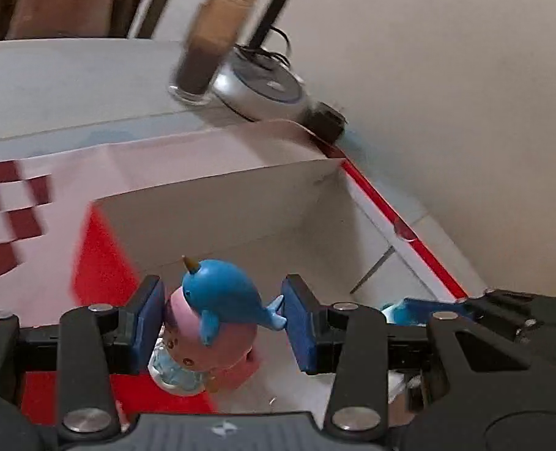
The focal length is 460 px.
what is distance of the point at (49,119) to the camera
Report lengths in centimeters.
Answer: 44.9cm
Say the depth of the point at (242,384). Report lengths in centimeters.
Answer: 36.3cm
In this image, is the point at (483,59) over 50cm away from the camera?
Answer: yes
